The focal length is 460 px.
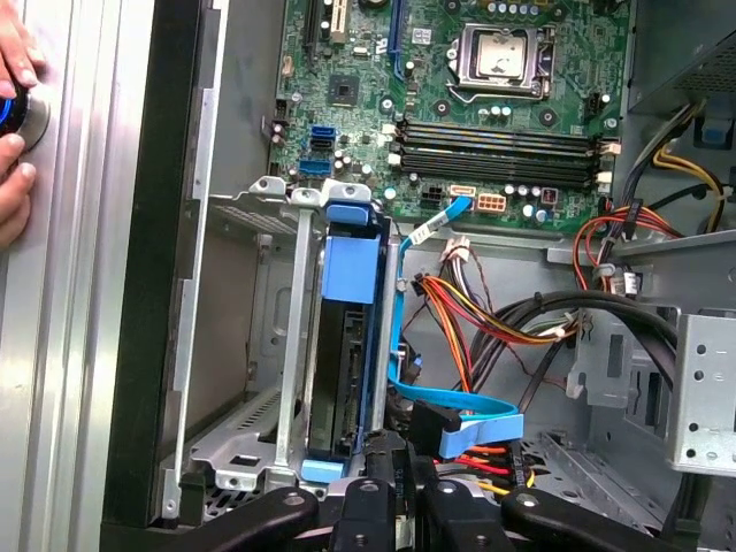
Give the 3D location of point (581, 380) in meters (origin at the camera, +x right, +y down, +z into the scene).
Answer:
(0.134, 0.062, 0.283)

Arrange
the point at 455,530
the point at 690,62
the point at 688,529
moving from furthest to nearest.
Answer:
the point at 690,62
the point at 688,529
the point at 455,530

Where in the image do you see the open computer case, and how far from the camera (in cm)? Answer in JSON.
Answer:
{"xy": [148, 288], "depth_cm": 17.8}

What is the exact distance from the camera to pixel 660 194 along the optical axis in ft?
1.092

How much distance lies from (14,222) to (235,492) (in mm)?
306

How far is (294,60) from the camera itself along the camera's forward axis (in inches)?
13.39

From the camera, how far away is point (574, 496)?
9.49 inches

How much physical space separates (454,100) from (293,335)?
229mm

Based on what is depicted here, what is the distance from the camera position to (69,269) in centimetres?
36.5

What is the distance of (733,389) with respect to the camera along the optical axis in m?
0.176

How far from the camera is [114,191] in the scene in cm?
36.4

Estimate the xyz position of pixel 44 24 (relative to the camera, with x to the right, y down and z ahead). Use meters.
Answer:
(-0.262, -0.208, 0.364)

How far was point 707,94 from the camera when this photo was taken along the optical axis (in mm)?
296

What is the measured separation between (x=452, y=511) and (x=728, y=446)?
144 millimetres

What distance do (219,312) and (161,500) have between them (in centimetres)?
11.6

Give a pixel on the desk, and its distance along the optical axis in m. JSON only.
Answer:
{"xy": [69, 346], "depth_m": 0.364}

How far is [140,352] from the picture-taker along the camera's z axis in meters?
0.178

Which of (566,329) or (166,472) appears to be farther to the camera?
(566,329)

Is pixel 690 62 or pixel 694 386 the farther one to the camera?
pixel 690 62

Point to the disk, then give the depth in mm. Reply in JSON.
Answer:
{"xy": [344, 346], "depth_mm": 195}
